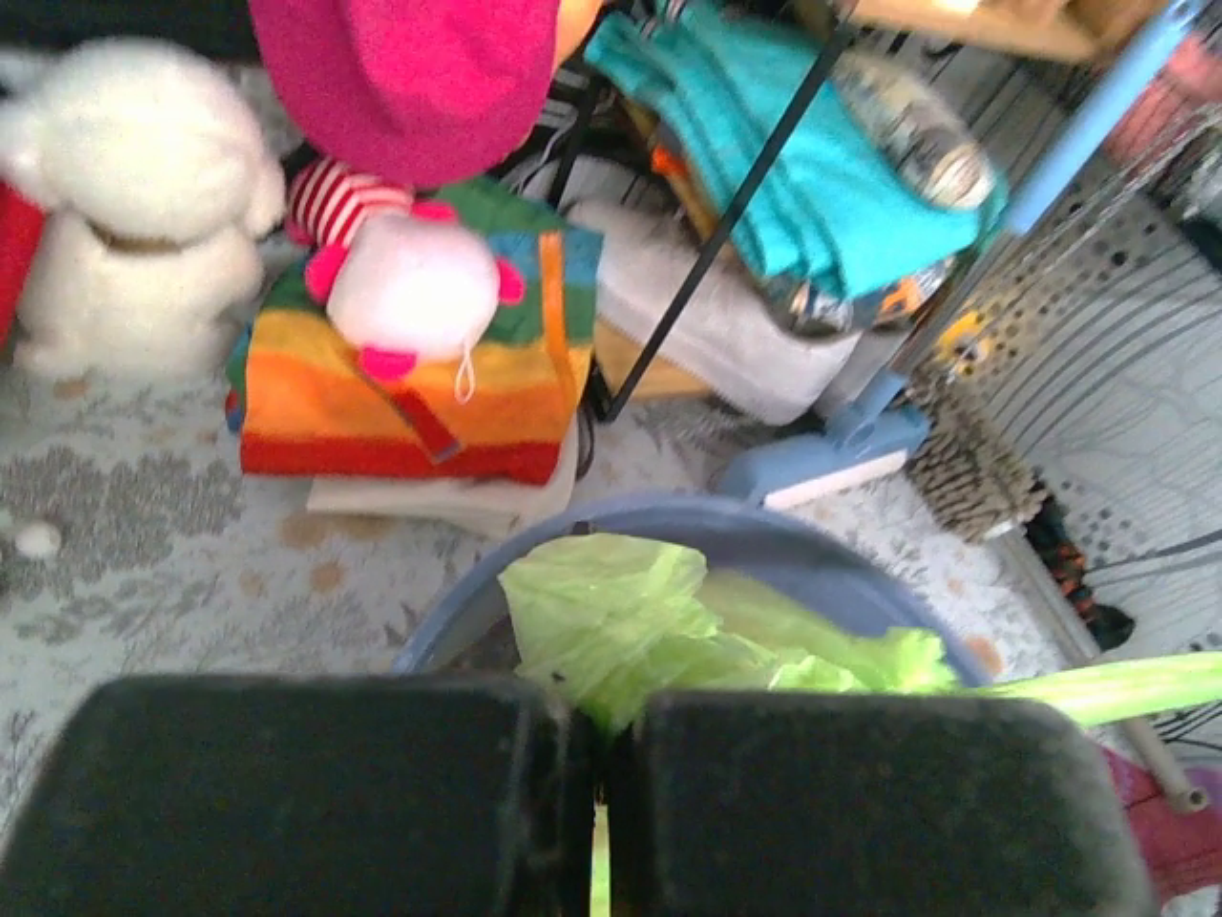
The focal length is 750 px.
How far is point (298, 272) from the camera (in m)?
0.578
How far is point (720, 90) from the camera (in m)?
0.488
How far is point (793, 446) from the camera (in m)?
0.630
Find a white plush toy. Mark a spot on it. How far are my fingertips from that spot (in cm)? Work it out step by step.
Where the fingertips would meet: at (601, 547), depth ≈ 15.0 cm
White plush toy: at (134, 142), depth ≈ 39.8 cm
Forward = object depth - fingertip depth = 39.8 - 15.0 = 24.8 cm
Right of the fingertips ≈ -25.7 cm
Down from the fingertips ≈ -19.3 cm
Straight-line distance = √(forward² + right² + down²) = √(24.8² + (-25.7)² + (-19.3)²) = 40.6 cm
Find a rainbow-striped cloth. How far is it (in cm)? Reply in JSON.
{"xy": [316, 419], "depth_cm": 49.6}
